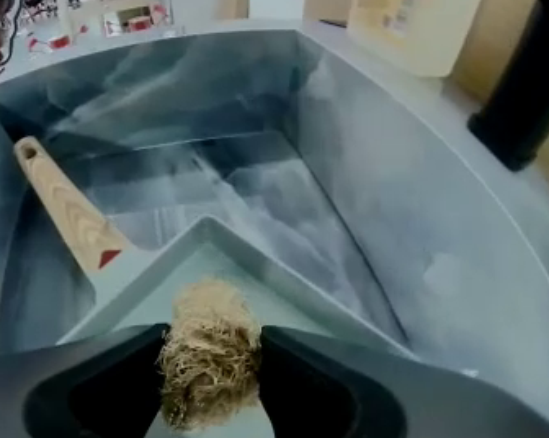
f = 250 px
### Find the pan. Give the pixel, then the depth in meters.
(312, 309), 0.182 m

